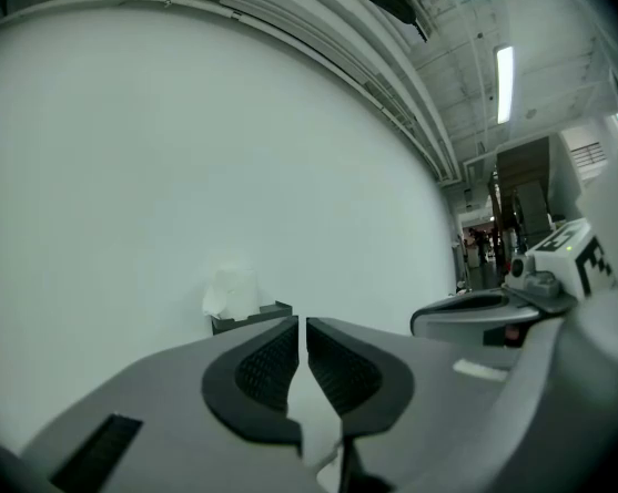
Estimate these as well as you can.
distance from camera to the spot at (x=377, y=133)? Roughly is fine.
~1.15 meters
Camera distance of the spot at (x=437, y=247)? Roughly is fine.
~1.72 meters
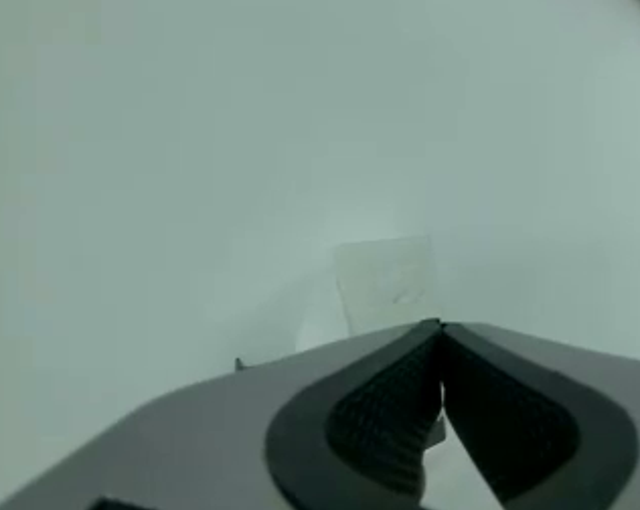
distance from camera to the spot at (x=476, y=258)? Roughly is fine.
~0.35 meters
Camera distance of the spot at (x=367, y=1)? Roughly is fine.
~0.32 meters
